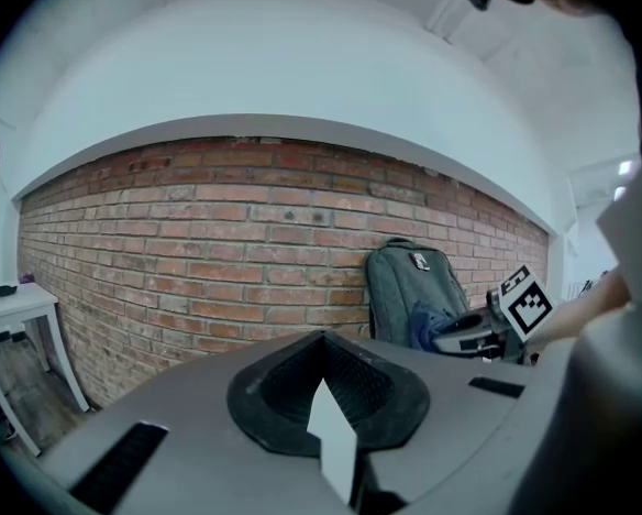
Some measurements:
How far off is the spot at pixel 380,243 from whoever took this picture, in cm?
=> 51.0
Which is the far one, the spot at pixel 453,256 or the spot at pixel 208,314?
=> spot at pixel 453,256
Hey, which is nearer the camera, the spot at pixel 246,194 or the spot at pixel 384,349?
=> spot at pixel 384,349
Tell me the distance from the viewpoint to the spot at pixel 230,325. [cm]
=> 43.4
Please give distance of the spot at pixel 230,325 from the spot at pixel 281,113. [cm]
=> 58.6
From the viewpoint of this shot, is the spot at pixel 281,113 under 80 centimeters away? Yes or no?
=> Yes.
